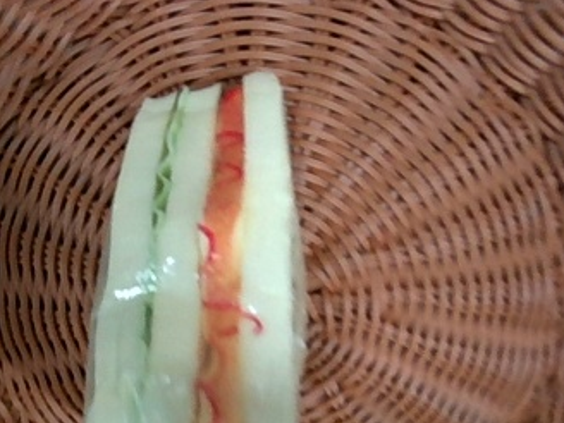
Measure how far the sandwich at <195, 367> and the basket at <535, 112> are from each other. 14.4 cm
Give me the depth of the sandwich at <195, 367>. 15.3 cm
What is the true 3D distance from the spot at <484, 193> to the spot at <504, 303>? 4.0 cm
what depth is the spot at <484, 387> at 23.9 cm
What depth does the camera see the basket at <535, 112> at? 22.6 cm
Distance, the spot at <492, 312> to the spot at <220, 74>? 12.5 cm
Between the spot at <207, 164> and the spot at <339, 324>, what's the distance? 8.2 cm
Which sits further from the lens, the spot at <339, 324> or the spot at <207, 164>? the spot at <339, 324>
